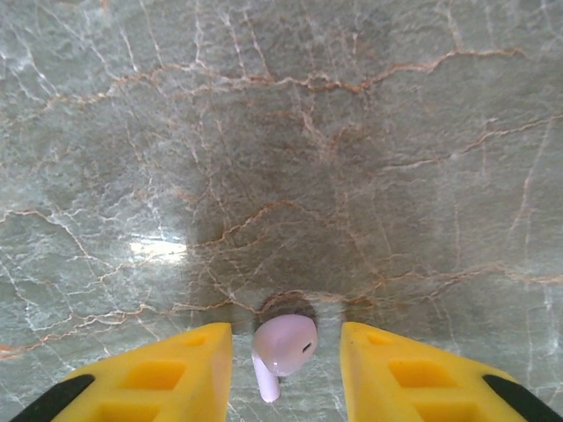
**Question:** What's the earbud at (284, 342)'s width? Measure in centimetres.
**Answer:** Something like 1.5 cm.

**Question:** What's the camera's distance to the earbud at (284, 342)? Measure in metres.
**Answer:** The camera is 0.089 m from the earbud at (284, 342).

